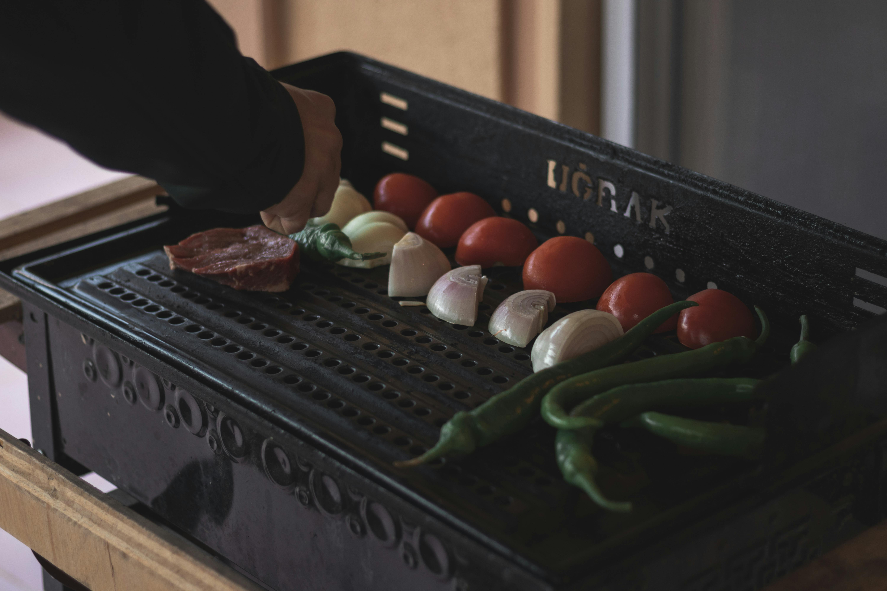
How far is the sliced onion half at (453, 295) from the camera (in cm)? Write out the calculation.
Edge pixels: (426, 297), (482, 296)
Actual span ≈ 3.8 cm
Span in pixels = sqrt((482 - 426)^2 + (297 - 296)^2) = 56 px
Focal length ≈ 2530 px
Depth = focal length * actual span / span in pixels = 2530 * 3.8 / 56 = 171.7 cm
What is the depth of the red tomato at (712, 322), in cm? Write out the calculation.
Edge pixels: (677, 324), (755, 324)
Actual span ≈ 5.2 cm
Span in pixels = 755 - 677 = 78 px
Depth = focal length * actual span / span in pixels = 2530 * 5.2 / 78 = 168.7 cm
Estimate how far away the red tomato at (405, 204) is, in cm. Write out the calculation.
Edge pixels: (378, 182), (424, 209)
Actual span ≈ 4.0 cm
Span in pixels = sqrt((424 - 378)^2 + (209 - 182)^2) = 53 px
Depth = focal length * actual span / span in pixels = 2530 * 4.0 / 53 = 190.9 cm
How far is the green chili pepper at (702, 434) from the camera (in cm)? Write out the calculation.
Edge pixels: (622, 423), (763, 445)
Actual span ≈ 8.8 cm
Span in pixels = sqrt((763 - 622)^2 + (445 - 423)^2) = 143 px
Depth = focal length * actual span / span in pixels = 2530 * 8.8 / 143 = 155.7 cm
